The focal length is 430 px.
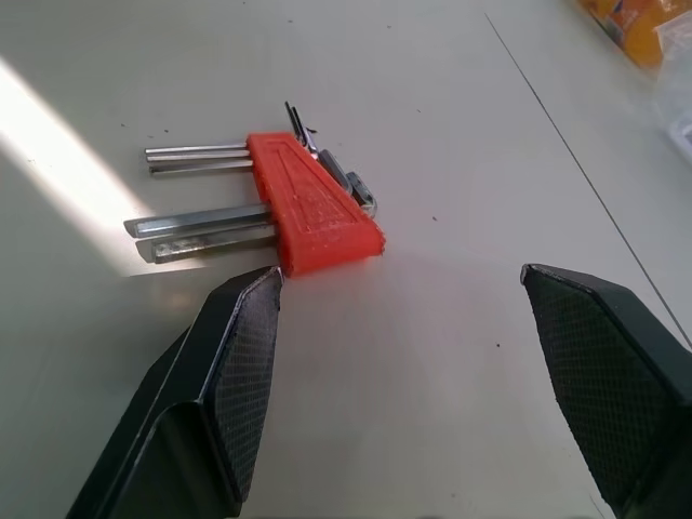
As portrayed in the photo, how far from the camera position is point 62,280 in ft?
0.33

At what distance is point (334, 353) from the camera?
10.9 cm

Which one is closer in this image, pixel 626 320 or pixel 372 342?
pixel 626 320

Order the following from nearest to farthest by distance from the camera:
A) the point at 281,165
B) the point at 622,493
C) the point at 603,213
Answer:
1. the point at 622,493
2. the point at 281,165
3. the point at 603,213

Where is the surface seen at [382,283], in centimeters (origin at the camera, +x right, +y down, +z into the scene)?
(1.3, 0.7, 12.8)

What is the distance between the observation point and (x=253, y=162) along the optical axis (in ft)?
0.43

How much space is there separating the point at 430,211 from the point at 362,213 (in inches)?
1.42

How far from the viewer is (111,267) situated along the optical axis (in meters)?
0.10

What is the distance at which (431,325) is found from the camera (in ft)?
0.41

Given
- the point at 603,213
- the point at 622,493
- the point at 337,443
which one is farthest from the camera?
the point at 603,213

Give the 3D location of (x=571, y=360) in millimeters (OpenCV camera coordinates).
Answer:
(44, 19, 80)

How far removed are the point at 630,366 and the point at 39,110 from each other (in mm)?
155

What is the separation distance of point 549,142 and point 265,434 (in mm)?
208

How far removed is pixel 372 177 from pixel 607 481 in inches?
4.37

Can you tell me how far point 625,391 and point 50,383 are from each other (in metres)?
0.10

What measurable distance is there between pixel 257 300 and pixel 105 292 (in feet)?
0.15

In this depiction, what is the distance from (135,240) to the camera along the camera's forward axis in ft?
0.36

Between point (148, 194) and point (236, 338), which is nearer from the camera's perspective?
point (236, 338)

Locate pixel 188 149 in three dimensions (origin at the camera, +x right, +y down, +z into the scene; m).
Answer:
(-0.046, -0.033, 0.128)

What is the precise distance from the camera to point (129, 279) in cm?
10.5

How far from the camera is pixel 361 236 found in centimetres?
12.2

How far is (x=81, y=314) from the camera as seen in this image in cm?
9.6

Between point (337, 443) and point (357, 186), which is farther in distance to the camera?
point (357, 186)
